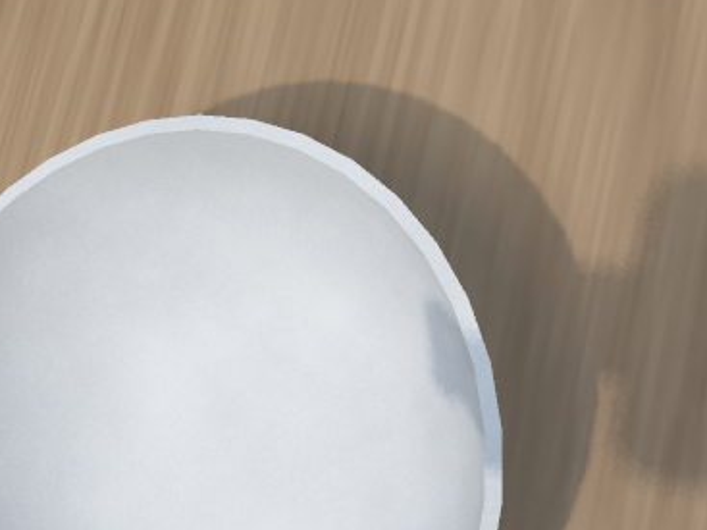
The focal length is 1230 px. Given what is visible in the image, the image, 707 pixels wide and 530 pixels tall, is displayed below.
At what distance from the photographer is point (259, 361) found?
0.277 metres

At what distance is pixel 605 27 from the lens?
10.52 inches

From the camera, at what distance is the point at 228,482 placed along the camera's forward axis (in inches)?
10.78

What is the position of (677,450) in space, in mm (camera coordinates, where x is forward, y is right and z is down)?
(244, 63, 36)

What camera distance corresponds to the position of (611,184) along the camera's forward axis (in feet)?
0.852

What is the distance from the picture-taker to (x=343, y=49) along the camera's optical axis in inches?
11.42

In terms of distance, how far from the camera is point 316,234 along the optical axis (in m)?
0.259

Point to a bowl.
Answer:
(189, 423)

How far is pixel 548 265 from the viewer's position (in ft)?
0.857

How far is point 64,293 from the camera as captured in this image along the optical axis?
27.7 cm
